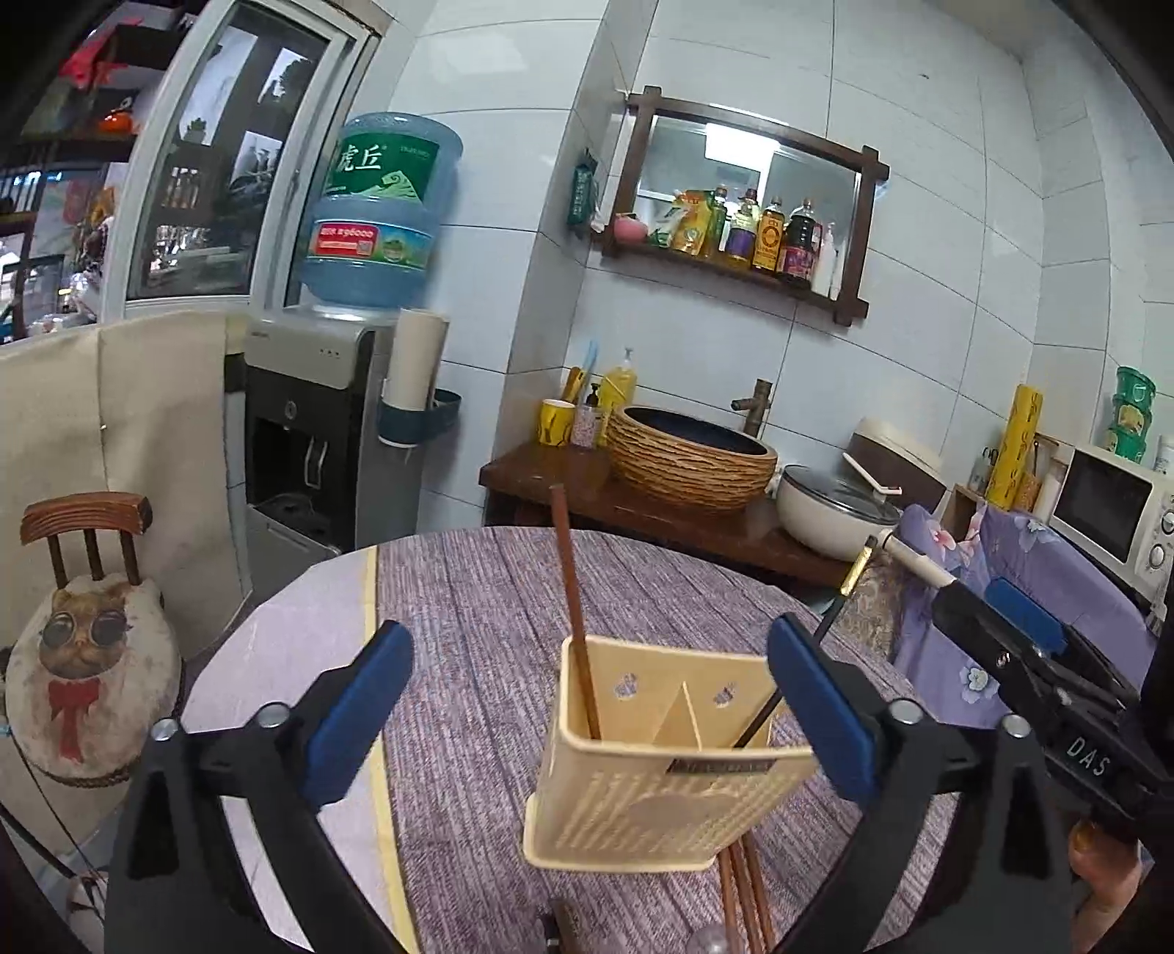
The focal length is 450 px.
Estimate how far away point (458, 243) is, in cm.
79.6
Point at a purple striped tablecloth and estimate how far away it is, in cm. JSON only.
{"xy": [470, 632], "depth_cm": 41.2}
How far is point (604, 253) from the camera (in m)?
1.108
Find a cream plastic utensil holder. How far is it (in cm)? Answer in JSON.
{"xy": [661, 800], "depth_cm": 17.3}
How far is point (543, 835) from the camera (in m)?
0.197
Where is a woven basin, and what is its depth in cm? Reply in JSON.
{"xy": [690, 459], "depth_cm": 80.3}
